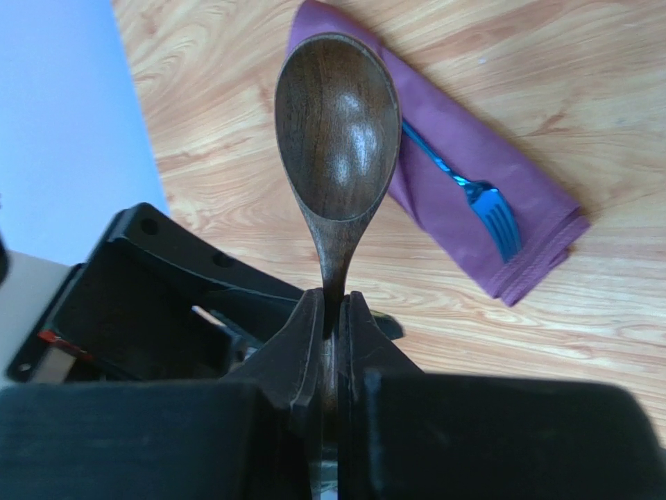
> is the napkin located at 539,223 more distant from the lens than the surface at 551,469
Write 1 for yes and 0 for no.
1
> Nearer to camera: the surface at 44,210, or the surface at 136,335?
The surface at 136,335.
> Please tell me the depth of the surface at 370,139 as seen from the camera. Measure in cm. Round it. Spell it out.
Twelve centimetres.
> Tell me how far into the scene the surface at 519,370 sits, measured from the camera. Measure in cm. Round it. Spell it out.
Thirty-three centimetres.
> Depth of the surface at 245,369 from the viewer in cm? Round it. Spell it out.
Eight centimetres.
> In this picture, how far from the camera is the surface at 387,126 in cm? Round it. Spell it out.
Twelve centimetres.
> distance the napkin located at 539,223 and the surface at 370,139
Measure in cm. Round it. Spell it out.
Eighteen centimetres.
